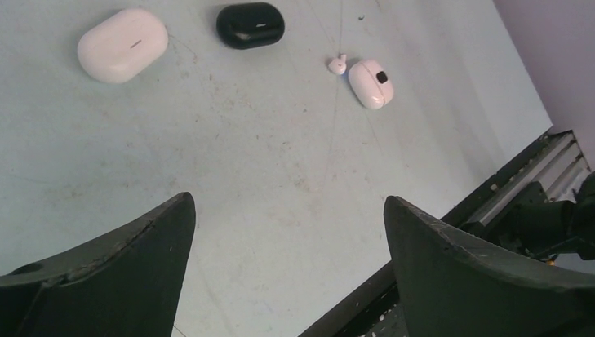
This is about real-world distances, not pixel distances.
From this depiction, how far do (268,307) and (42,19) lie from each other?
0.261 metres

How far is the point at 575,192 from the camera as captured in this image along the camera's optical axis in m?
0.586

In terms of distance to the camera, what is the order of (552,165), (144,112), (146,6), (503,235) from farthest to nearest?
(552,165)
(503,235)
(146,6)
(144,112)

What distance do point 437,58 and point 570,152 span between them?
35.0cm

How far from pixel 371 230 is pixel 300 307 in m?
0.104

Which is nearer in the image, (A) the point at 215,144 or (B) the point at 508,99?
(A) the point at 215,144

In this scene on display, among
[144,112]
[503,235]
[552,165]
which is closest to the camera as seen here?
[144,112]

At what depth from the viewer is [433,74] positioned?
1.523 feet

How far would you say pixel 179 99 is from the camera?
272mm

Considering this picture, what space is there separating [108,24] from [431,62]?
0.389 m

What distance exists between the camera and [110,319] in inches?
3.29

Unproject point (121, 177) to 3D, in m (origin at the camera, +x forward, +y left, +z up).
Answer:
(0.237, 0.121, -0.006)

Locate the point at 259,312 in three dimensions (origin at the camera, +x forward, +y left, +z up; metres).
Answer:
(0.264, 0.029, -0.108)

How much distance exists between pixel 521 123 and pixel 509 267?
578mm

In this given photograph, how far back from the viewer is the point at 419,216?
0.120 metres

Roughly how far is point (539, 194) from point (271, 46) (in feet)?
1.458

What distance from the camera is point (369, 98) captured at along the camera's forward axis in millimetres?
373

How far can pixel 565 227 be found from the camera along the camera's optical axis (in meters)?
0.400

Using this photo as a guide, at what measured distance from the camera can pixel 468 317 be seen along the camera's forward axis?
0.077 meters

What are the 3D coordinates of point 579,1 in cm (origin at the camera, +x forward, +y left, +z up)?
(57.0, -46.1, 27.4)

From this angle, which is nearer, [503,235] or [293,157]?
[293,157]

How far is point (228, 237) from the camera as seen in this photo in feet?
0.873

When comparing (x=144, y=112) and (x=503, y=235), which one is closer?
(x=144, y=112)
